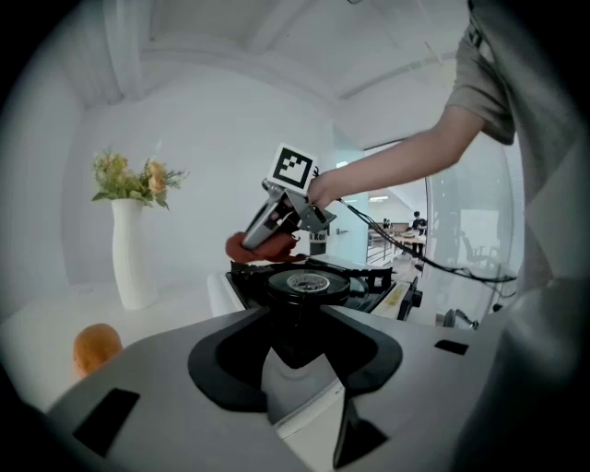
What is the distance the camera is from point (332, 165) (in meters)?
1.525

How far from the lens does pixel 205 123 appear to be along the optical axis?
2.458 feet

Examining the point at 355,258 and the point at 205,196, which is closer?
the point at 205,196

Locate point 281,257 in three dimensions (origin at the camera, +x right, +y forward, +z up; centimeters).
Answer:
(-2.6, 28.0, -4.1)

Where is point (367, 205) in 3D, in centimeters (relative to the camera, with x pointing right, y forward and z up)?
(118.6, 208.7, 53.0)

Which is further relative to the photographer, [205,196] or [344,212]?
[344,212]

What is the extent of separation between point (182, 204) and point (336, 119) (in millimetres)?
2139

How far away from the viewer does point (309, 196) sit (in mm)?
236

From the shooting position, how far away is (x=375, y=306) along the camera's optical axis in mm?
142

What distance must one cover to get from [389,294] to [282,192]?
8.69 inches

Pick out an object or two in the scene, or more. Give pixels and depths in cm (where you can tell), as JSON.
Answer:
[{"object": "stove", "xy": [372, 300], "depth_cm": 15.7}, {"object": "round burner", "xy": [303, 282]}]

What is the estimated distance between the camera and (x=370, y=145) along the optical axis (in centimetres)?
181.3

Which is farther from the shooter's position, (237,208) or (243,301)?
(237,208)

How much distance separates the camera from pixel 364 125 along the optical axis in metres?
1.686

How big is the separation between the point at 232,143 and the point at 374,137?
2054mm

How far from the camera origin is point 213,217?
0.873 meters

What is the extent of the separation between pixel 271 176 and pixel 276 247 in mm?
126

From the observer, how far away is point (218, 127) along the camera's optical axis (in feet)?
2.653
